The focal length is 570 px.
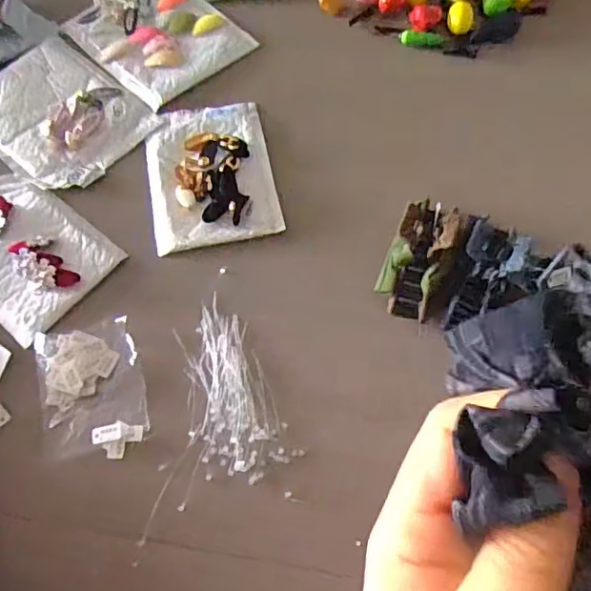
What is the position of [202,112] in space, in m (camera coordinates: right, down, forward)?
(-0.104, -0.206, 0.639)

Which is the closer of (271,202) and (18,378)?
(18,378)

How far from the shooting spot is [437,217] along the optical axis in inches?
19.93

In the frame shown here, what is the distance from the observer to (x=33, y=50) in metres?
0.68

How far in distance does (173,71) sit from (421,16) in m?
0.30

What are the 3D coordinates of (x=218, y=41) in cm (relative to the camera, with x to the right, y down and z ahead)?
(-9.1, -30.2, 67.7)

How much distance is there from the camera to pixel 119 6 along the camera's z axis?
0.71 m

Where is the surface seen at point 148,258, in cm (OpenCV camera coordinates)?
(-14.5, -3.6, 56.0)

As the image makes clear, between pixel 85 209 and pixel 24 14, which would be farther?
pixel 24 14

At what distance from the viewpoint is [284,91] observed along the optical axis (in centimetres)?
65.1

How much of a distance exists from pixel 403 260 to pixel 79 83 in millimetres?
433

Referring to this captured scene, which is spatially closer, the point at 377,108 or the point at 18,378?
the point at 18,378

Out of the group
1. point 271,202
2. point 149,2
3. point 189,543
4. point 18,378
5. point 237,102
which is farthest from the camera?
point 149,2

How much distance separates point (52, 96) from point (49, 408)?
36.8 centimetres

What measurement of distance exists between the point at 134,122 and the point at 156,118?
0.03 metres

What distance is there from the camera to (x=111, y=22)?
2.306ft

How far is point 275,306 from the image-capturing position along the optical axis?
0.54 m

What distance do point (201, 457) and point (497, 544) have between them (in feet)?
1.20

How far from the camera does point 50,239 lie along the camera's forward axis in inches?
22.09

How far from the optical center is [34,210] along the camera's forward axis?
578 millimetres

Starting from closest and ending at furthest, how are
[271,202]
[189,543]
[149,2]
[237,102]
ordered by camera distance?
[189,543], [271,202], [237,102], [149,2]

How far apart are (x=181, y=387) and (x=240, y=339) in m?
0.07

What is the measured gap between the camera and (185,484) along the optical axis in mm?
463
